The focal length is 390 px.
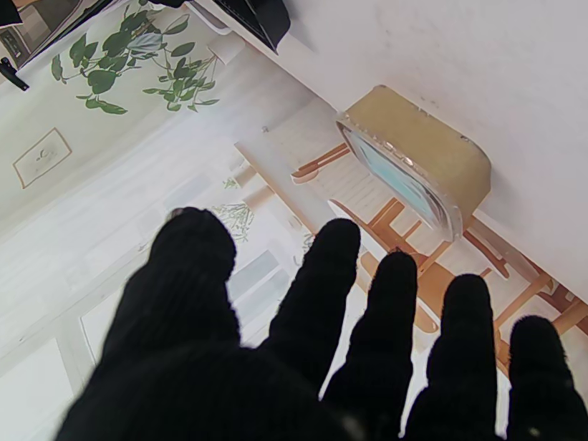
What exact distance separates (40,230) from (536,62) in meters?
0.876

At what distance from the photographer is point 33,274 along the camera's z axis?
76.6 centimetres

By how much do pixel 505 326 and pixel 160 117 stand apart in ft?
2.461

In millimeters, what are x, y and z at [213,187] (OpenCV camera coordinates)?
(-141, -60, 729)

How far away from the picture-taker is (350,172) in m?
0.647

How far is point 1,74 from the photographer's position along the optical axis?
3.349 ft

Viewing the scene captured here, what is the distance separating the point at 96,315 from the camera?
675 mm

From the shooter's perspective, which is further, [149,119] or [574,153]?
[149,119]

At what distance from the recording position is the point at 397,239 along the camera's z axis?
1.867 feet

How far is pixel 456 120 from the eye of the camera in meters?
0.296

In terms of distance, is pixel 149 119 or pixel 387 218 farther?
pixel 149 119

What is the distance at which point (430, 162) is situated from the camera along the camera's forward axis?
0.317m

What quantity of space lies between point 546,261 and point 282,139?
0.493m

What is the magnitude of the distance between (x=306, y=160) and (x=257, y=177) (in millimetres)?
93

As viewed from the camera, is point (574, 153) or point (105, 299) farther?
point (105, 299)

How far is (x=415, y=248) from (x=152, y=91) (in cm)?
65.8

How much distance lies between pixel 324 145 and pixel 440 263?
0.291 m

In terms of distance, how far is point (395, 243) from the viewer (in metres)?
0.568

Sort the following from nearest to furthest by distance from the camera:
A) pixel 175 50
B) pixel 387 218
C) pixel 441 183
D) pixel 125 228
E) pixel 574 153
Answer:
pixel 574 153
pixel 441 183
pixel 387 218
pixel 125 228
pixel 175 50

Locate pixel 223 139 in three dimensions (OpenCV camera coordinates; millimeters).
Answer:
(-129, -154, 770)

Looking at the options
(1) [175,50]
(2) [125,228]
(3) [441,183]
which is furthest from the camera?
(1) [175,50]

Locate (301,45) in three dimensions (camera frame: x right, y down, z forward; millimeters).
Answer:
(11, -199, 451)

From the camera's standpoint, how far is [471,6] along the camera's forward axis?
195mm
